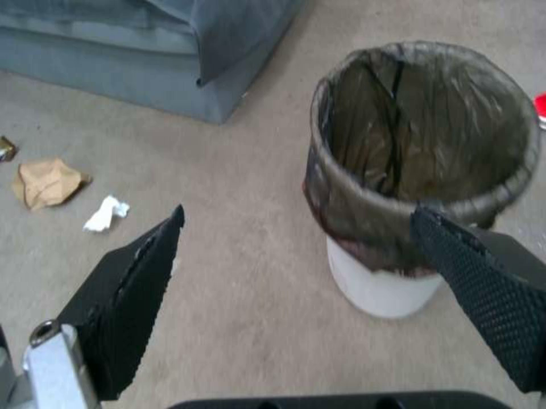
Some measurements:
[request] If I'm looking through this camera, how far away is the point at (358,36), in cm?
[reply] around 101.2 cm
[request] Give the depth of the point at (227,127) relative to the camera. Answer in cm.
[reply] around 83.5 cm
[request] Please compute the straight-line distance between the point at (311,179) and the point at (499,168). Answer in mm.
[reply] around 232 mm
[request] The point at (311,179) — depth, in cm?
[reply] around 36.7 cm
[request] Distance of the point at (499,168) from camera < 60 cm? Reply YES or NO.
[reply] YES
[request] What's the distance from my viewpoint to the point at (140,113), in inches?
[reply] around 37.1 in
